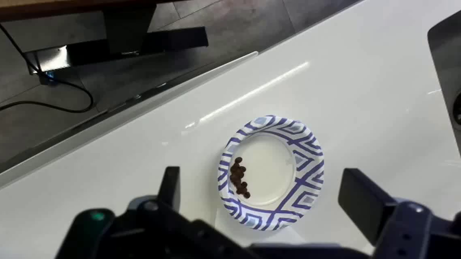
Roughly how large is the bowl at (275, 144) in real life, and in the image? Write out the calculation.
Actual size ≈ 15.0 cm
Opposite edges: (270, 115), (270, 230)
Apparent size = 230 - 115 = 115 px
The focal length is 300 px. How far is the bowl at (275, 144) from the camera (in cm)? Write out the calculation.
Distance = focal length · actual size / apparent size = 300 · 15.0 / 115 = 39.1 cm
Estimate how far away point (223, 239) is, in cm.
8.9
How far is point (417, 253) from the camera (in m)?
0.084
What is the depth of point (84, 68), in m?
1.117
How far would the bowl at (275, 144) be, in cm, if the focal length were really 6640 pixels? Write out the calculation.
Distance = focal length · actual size / apparent size = 6640 · 15.0 / 115 = 866.1 cm
